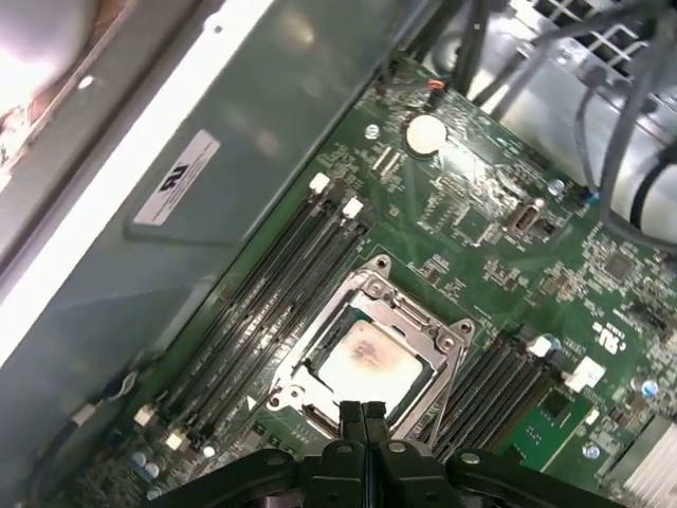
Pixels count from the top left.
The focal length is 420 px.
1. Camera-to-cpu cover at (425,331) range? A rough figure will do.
The cpu cover at (425,331) sits about 9 in away.
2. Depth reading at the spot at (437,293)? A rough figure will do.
Somewhere near 9 in.
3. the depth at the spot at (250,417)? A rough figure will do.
9 in or so.
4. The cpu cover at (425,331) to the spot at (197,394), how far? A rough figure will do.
Looks like 5 in.
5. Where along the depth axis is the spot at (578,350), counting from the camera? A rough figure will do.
9 in or so.
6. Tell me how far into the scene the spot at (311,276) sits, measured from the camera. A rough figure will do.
Depth: 9 in.
